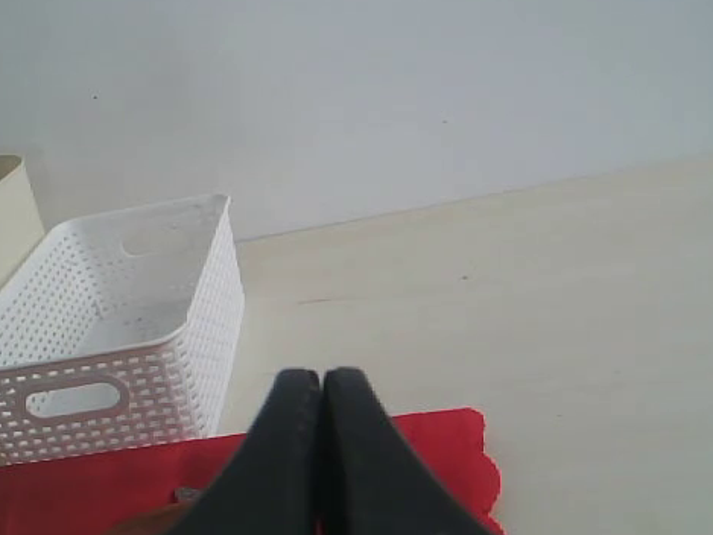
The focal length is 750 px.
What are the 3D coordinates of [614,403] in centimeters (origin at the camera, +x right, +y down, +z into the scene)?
(14.3, 7.5, 43.4)

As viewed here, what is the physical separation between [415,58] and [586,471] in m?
0.375

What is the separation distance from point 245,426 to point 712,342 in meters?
0.285

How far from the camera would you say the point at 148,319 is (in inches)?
23.70

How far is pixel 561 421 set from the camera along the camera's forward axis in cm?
42.9

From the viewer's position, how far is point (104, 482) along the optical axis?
1.400ft

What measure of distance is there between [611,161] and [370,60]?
0.790 feet

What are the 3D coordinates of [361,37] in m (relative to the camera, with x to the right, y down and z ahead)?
(0.004, -0.195, 0.623)

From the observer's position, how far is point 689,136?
26.89 inches

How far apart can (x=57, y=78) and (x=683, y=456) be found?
55.0 centimetres

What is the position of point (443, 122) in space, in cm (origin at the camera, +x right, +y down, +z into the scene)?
(7.7, -12.9, 66.4)

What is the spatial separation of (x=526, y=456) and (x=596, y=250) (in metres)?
0.229

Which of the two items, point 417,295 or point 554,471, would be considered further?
point 417,295

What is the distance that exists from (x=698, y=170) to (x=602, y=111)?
0.322ft

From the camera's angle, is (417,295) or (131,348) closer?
(131,348)

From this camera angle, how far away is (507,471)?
402 millimetres

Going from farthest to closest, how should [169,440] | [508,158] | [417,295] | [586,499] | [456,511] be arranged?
[508,158] > [417,295] > [169,440] > [586,499] > [456,511]

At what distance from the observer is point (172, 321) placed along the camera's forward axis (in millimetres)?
593

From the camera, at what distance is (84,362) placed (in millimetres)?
403

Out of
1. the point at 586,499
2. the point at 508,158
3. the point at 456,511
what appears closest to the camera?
the point at 456,511

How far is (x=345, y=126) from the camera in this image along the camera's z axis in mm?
663

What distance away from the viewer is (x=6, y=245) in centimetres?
53.9
